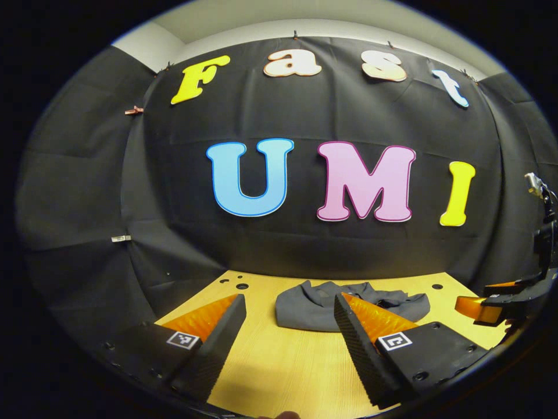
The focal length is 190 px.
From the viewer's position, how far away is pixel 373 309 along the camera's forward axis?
0.104 m

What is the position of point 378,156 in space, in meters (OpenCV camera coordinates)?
(0.341, -0.213, 0.553)

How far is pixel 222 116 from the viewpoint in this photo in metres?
0.658

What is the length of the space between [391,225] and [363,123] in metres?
0.436

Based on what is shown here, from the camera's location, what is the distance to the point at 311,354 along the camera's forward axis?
31.0 centimetres

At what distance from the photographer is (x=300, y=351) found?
0.326 metres

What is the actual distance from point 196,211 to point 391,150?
83.4 centimetres

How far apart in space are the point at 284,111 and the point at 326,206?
0.429m

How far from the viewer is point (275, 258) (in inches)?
29.71

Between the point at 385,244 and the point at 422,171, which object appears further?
the point at 385,244

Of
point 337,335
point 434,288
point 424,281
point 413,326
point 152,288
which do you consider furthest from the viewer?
point 152,288

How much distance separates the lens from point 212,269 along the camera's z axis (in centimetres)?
84.9

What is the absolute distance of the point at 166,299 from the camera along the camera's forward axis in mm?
706

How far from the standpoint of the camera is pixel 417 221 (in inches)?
22.23

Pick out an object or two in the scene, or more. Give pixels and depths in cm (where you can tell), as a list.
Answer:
- garment (315, 305): 48.0 cm
- light wooden table (280, 366)

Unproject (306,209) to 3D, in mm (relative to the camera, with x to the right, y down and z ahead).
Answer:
(97, 1, 664)

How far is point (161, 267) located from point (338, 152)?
97.6cm

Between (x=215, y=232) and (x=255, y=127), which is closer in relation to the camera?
(x=255, y=127)
